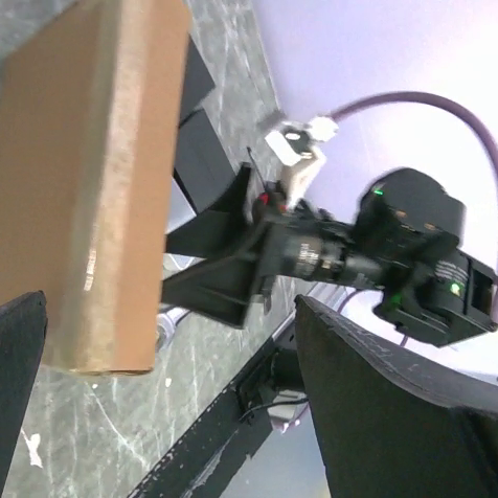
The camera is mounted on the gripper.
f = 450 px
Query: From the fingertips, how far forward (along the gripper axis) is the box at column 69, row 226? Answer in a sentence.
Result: The remaining forward travel before the fingers are even with the box at column 69, row 226 is 9.9 centimeters.
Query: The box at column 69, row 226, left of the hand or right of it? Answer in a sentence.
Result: Relative to the gripper, the box at column 69, row 226 is on the left.
